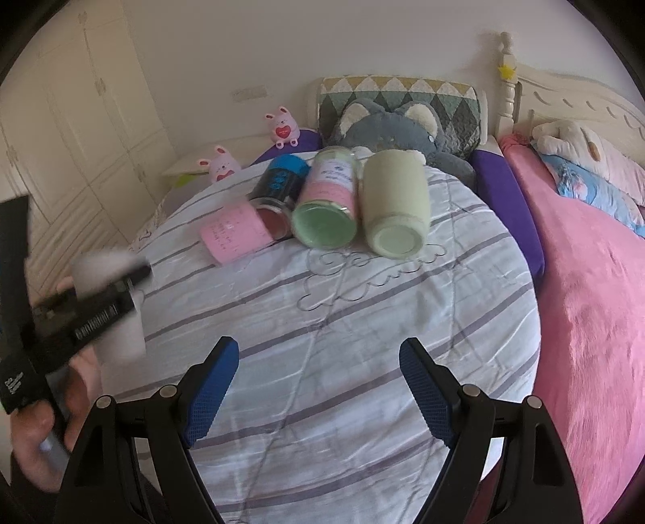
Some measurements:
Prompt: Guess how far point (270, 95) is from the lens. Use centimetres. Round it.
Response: Approximately 109 cm

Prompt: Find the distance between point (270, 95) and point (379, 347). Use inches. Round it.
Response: Approximately 56 in

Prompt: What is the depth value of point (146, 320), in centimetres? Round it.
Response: Approximately 24 cm

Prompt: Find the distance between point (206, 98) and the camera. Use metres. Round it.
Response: Approximately 1.20 m

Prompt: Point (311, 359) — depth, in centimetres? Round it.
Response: Approximately 19 cm

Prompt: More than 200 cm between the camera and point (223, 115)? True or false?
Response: False

